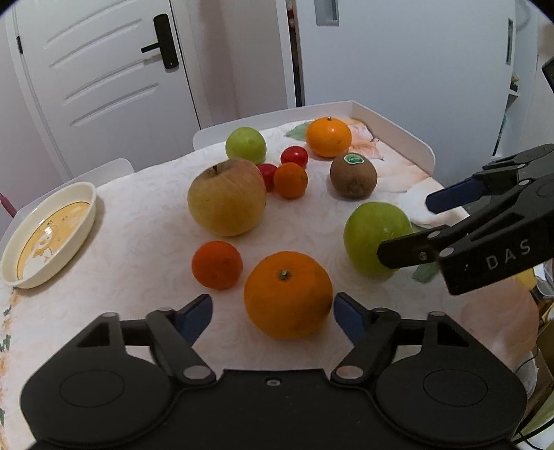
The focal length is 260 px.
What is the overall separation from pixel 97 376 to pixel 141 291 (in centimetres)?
17.3

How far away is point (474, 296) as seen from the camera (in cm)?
16.3

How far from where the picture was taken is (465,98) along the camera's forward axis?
51.5cm

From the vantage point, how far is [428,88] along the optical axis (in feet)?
1.544

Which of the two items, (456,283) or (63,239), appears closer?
(456,283)

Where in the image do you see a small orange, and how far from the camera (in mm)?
(290, 180), 254 mm

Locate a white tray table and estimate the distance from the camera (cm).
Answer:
(391, 128), 31.0 cm

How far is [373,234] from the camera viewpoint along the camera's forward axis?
16.9 centimetres

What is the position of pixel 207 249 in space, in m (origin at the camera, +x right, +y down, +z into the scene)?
(-0.049, 0.007, 0.188)

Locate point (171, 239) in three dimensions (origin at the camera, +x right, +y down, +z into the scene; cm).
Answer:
(-10.4, 0.0, 25.0)

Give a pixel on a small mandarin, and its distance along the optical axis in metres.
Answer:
[216, 265], 0.185 metres

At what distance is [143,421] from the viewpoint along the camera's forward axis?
0.131 ft

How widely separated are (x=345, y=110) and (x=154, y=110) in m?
0.991

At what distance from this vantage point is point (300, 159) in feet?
0.969

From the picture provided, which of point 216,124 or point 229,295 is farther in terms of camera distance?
point 216,124

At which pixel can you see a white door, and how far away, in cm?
[104,69], 77.0 cm

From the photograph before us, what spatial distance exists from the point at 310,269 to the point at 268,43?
0.464 m

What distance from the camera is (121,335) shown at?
0.248 ft

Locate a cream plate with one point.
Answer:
(48, 235)

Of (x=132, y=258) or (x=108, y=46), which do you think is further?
(x=108, y=46)

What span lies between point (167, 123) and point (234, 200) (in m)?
1.115

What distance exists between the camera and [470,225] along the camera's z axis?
9.1 cm

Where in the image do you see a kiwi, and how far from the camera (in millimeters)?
(353, 177), 239 millimeters
